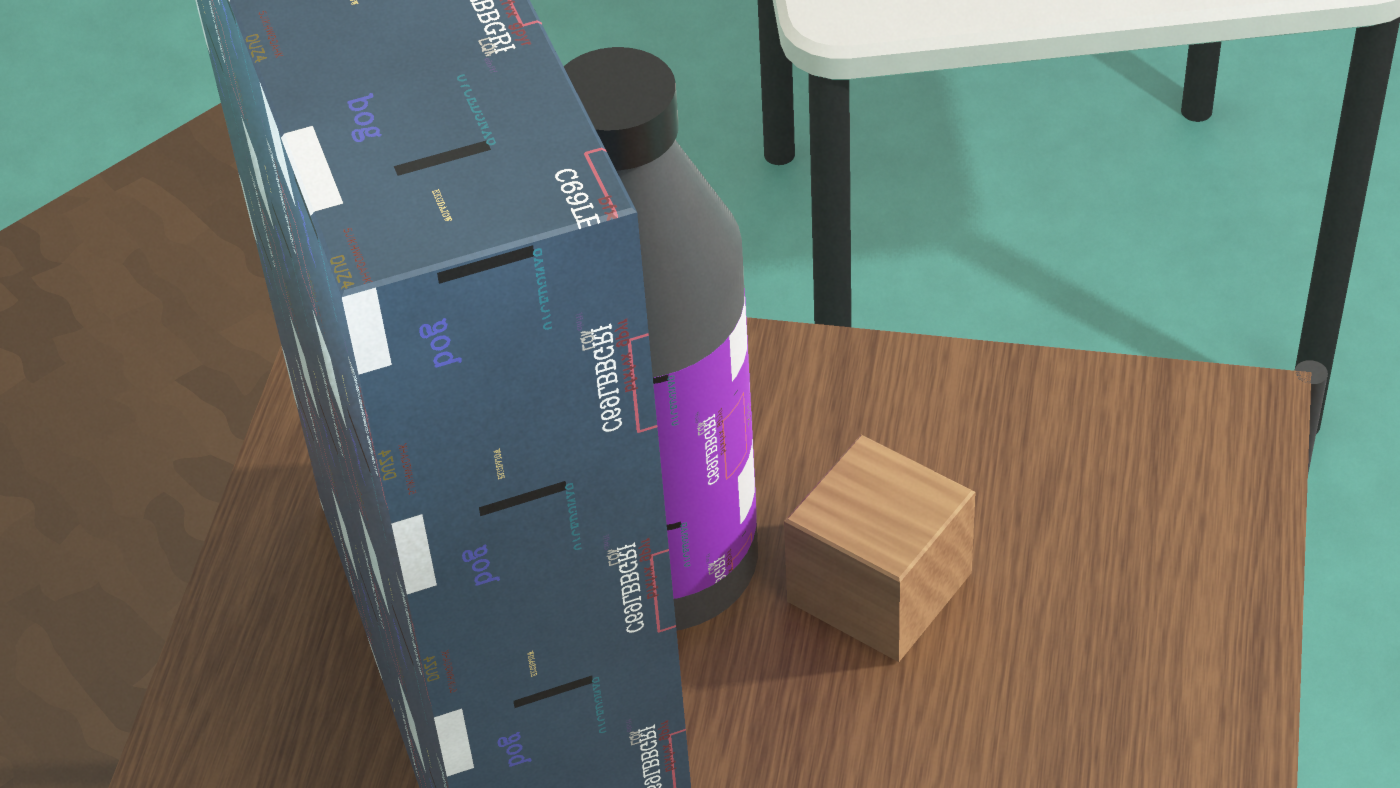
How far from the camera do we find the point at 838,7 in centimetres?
175.5

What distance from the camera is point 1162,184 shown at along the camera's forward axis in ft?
7.492

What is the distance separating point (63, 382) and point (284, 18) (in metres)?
0.728

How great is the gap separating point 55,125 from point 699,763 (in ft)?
6.031

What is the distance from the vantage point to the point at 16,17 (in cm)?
251.7

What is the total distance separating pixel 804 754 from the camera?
0.706 metres

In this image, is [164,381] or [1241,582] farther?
[164,381]

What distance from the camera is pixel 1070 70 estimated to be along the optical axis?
2.390m

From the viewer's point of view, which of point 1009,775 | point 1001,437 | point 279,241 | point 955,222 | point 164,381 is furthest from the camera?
point 955,222

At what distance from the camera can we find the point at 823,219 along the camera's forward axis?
184.9 centimetres

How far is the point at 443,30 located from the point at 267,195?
94 mm

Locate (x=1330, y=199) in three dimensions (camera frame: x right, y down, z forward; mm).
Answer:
(461, -142, 1895)

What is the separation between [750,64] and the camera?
2417mm

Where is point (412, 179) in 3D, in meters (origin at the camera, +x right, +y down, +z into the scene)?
(-0.053, -0.039, 0.477)

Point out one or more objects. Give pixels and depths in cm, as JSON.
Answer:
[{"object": "cube", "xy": [879, 547], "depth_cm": 70.4}]

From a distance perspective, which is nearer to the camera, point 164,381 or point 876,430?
point 876,430

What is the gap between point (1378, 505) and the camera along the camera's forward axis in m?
2.032

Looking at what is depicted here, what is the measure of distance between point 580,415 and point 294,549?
28.0 centimetres
